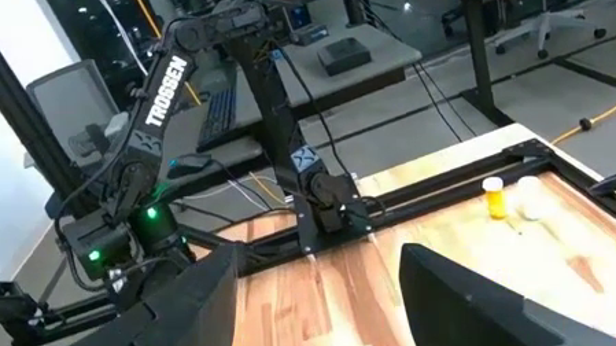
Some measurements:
What's the z-distance of the spot at pixel (44, 63) from the camera in meters? Return JSON.
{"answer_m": 3.120}

What's the z-distance of the spot at pixel (41, 45) from the camera in meters? Return JSON.
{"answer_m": 3.130}

What's the z-distance of the spot at pixel (328, 334) from the camera in meters? Return JSON.
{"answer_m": 0.599}

What's the z-distance of the spot at pixel (487, 250) from the camera in meters? Return JSON.
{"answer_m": 0.637}

What's the z-distance of the spot at pixel (594, 240) from the camera in meters? Return JSON.
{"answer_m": 0.590}

What's the z-distance of the spot at pixel (317, 187) from the camera in meters? Return JSON.
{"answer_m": 0.703}

How far is the spot at pixel (468, 13) from me, looking through this camera in meters? Return JSON.
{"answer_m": 2.512}

